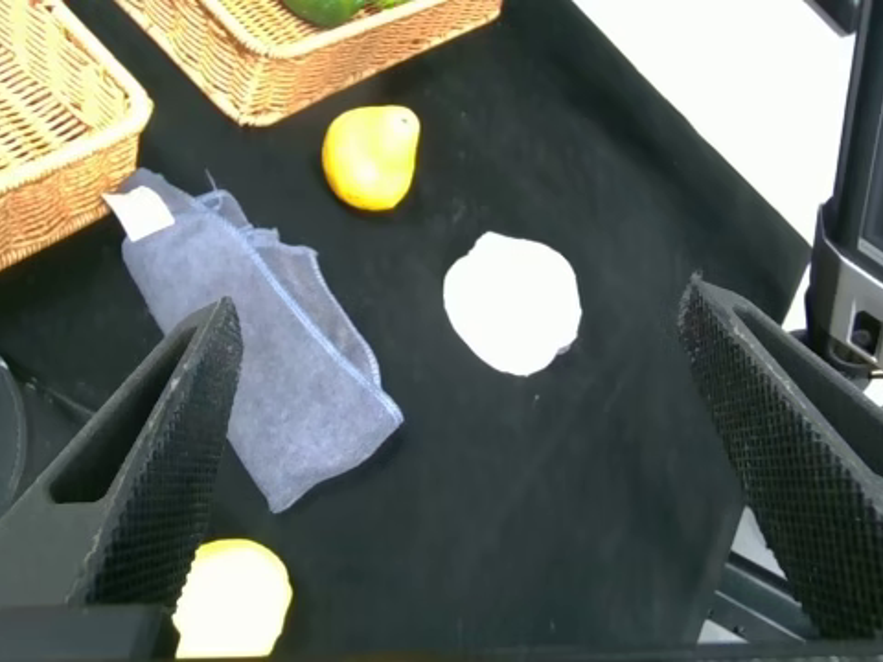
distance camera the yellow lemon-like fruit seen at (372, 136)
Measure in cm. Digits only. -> 41.0
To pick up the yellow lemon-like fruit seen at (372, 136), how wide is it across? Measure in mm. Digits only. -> 65
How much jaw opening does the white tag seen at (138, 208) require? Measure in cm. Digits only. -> 2.5
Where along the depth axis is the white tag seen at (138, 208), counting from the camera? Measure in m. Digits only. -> 0.330
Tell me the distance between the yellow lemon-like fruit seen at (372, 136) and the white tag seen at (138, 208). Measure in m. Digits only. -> 0.162
